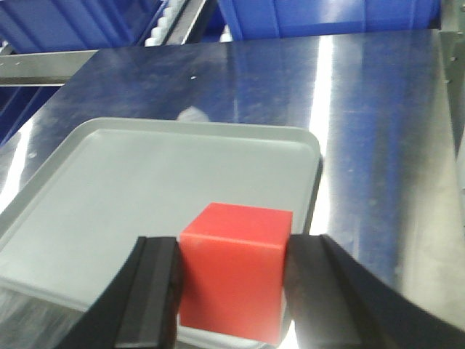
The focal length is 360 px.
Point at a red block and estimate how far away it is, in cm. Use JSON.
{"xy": [233, 246], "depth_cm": 10.6}
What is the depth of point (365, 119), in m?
0.394
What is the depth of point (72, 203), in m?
0.408
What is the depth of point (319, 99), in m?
0.435
